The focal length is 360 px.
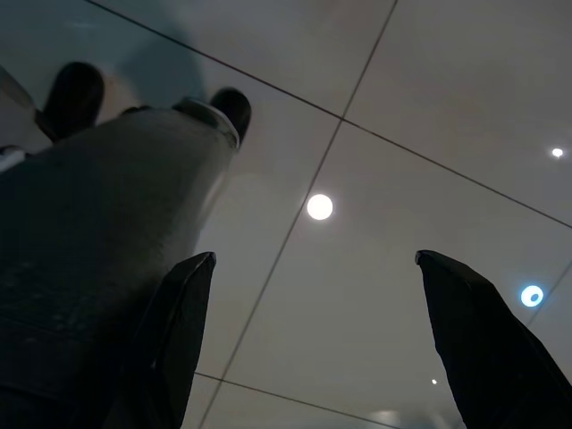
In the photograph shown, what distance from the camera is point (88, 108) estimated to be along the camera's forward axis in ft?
1.675

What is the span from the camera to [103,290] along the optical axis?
8.6 cm

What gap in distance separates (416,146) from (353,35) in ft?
0.699

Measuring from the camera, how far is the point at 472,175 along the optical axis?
2.161ft

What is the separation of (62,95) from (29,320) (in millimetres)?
527

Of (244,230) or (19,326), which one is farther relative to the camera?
(244,230)

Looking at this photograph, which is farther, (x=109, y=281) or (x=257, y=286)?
(x=257, y=286)

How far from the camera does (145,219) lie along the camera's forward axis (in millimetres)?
110

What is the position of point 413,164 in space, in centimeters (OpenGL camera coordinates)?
(22.5, 8.1, -63.6)

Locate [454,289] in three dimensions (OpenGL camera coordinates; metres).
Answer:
(0.042, -0.020, -0.090)

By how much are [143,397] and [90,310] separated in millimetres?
26

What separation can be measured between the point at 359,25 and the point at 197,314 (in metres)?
0.569

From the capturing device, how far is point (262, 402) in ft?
2.464

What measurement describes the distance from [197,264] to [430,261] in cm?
6.6

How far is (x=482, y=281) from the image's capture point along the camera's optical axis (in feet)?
0.280

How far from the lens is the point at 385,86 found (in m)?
0.590

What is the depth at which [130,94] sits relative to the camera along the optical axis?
21.49 inches

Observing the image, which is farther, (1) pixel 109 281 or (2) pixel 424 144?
(2) pixel 424 144

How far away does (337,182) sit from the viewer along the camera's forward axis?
25.08 inches

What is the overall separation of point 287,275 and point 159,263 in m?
0.581

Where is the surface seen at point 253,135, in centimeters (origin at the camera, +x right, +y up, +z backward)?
(-5.2, 12.3, -59.0)
